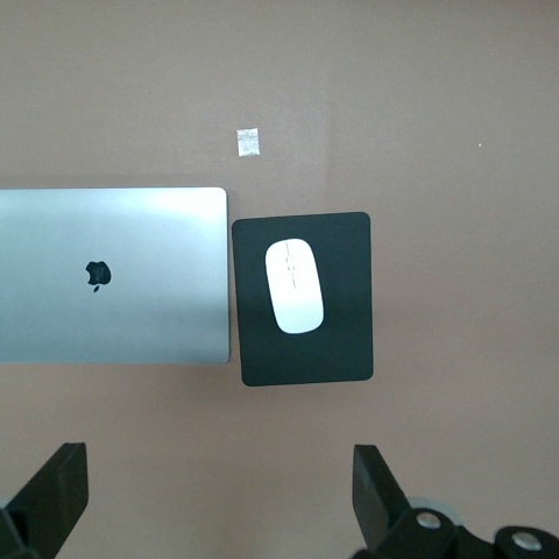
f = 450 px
To line the gripper up with the white mouse, it needs to move 0.058 meters right.
The axial distance from the jaws to the laptop is 0.370 meters.
The approach depth from the fingertips to the white mouse is about 0.374 meters.
The horizontal offset in the image from the tool tip to the laptop is 0.172 meters left.
